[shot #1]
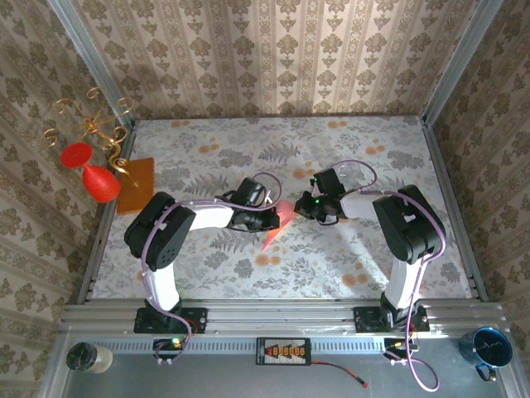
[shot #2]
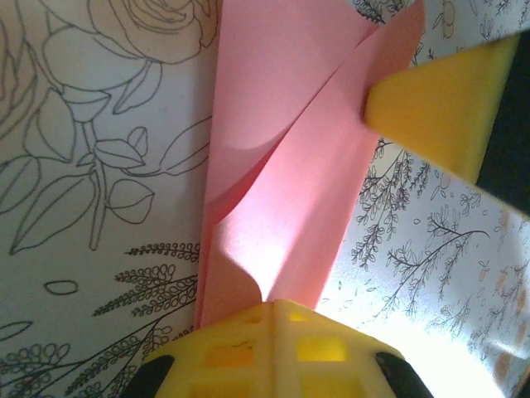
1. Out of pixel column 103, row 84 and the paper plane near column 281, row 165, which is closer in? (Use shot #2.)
Pixel column 103, row 84
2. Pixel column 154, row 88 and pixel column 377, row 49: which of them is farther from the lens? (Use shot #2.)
Pixel column 377, row 49
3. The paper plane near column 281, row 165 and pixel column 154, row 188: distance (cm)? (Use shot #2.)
3.4 centimeters
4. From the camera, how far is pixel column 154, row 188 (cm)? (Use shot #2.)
6.9 centimeters
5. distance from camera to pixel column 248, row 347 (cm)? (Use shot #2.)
7.0 centimeters
